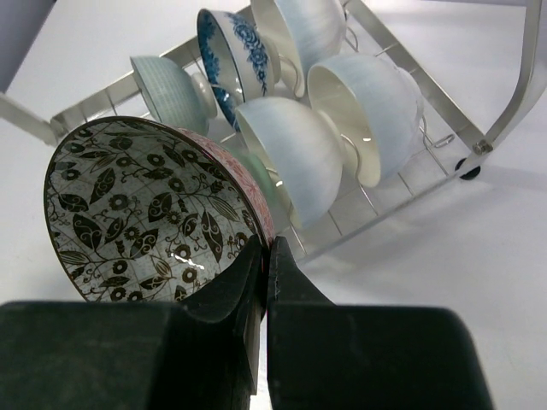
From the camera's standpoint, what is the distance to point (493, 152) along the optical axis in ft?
1.19

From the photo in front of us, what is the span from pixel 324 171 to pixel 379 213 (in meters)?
0.14

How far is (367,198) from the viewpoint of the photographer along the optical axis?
14.47 inches

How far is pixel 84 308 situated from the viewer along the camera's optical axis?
0.113 feet

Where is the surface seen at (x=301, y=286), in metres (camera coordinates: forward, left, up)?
(0.090, -0.006, -0.022)

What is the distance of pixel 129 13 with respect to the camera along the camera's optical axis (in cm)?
51.3

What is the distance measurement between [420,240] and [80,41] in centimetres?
56.1

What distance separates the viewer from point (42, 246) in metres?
0.42

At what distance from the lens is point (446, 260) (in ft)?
1.10

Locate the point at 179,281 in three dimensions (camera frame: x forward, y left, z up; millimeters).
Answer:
(194, 58, -45)

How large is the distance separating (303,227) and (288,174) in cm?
5.4

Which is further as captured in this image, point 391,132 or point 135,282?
point 391,132

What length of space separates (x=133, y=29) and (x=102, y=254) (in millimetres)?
450

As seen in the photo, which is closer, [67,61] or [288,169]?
[288,169]

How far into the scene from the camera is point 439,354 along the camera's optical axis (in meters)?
0.03

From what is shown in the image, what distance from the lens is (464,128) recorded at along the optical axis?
1.011 feet

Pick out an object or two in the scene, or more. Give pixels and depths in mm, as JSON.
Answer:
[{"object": "bowl", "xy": [145, 213], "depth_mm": 190}]

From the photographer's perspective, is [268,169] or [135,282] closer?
[135,282]
